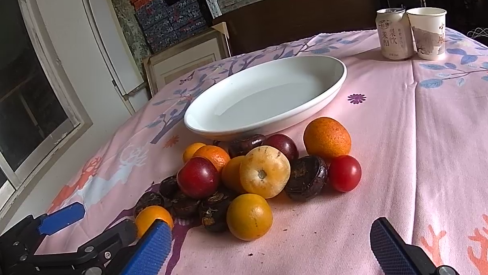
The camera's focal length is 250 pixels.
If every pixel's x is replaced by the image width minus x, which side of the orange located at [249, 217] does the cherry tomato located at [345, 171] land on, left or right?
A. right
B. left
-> B
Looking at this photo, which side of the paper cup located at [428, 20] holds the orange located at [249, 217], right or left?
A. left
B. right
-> A
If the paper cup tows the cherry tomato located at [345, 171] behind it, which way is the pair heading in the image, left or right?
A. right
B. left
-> A
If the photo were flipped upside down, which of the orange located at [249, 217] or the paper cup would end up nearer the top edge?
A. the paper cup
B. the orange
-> B
